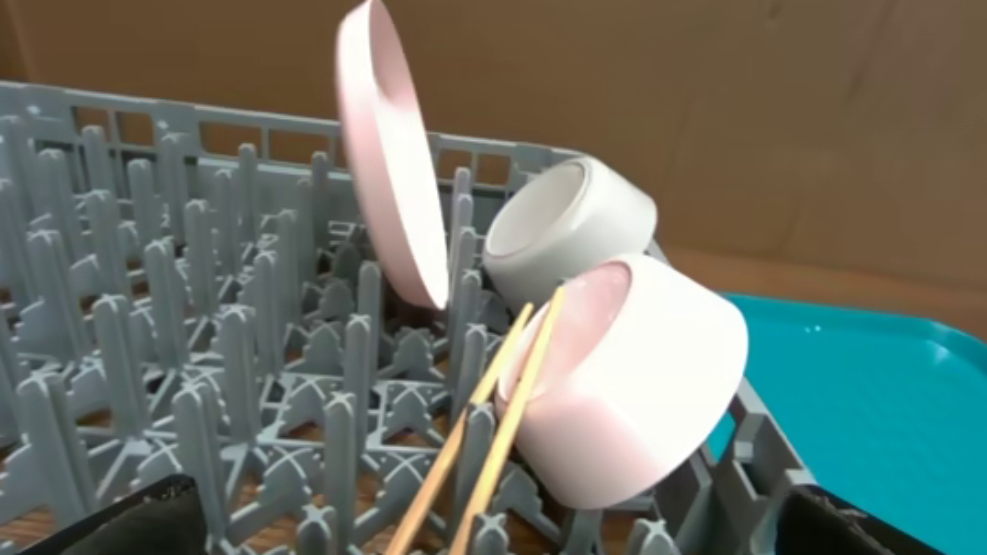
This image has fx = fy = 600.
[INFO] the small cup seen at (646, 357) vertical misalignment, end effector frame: down: 4.4 cm
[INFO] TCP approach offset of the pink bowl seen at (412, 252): 20.7 cm
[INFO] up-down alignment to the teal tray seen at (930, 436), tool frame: down: 18.5 cm
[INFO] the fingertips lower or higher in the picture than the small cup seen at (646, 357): lower
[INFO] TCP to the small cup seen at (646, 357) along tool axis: 11.7 cm
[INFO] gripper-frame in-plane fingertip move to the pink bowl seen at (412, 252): left: 4.1 cm, then down: 3.9 cm
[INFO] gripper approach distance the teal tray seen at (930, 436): 24.5 cm
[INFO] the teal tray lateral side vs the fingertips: right
